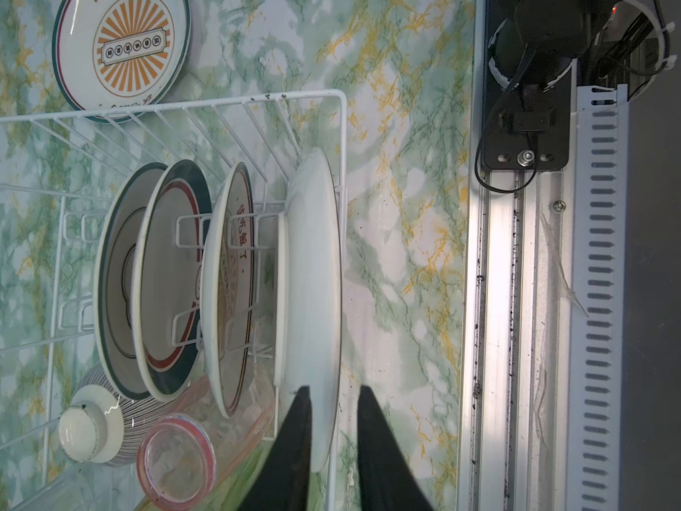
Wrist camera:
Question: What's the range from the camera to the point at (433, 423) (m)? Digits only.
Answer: 0.294

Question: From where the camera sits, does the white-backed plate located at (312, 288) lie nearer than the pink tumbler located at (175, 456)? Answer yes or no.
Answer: Yes.

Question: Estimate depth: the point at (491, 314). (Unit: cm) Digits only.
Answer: 28.1

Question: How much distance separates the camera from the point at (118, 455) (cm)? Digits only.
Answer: 28.2

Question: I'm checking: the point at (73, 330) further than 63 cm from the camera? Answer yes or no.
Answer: No.

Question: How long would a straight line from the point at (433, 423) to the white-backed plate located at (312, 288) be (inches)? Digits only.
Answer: 9.2

